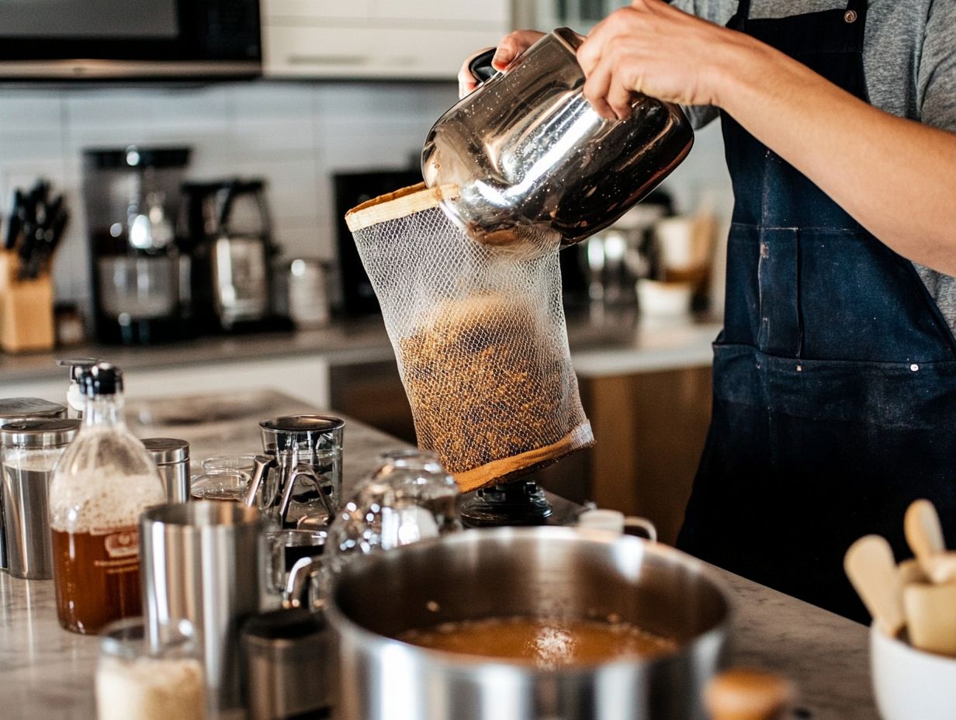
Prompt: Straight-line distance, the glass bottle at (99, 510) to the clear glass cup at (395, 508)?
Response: 0.26m

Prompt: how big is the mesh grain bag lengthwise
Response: 0.31m

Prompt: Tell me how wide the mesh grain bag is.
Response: 0.18m

